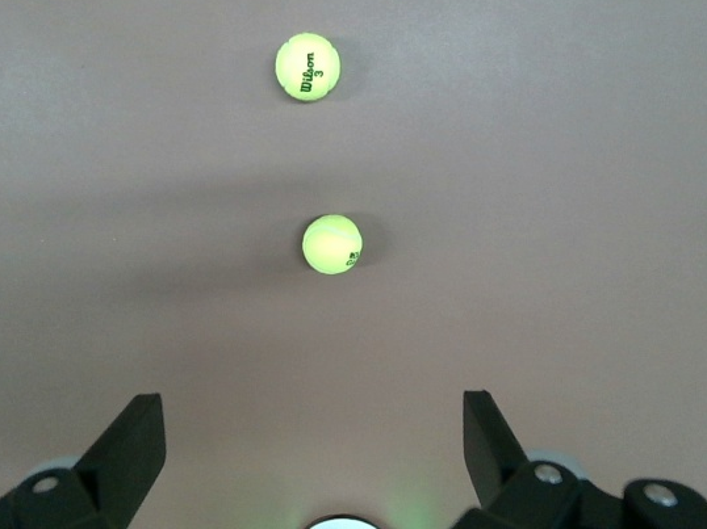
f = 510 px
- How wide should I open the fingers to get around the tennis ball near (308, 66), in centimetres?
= 6.5
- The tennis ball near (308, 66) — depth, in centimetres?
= 51.8
